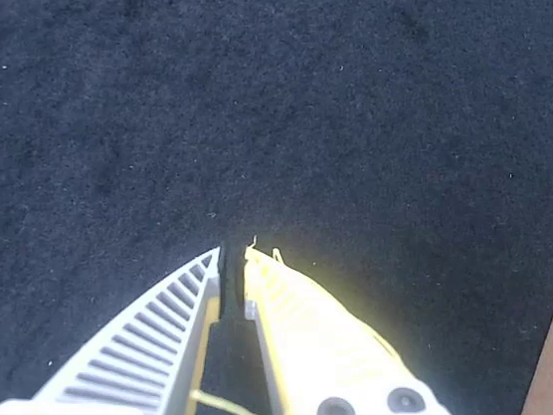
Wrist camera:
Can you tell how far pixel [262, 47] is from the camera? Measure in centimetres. about 19.3 cm
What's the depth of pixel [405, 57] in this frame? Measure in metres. about 0.205 m
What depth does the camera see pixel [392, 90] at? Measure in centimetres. about 19.8 cm
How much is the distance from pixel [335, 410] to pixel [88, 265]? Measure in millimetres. about 109 mm
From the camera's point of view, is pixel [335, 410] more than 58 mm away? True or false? true
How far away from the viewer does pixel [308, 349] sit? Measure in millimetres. about 94 mm
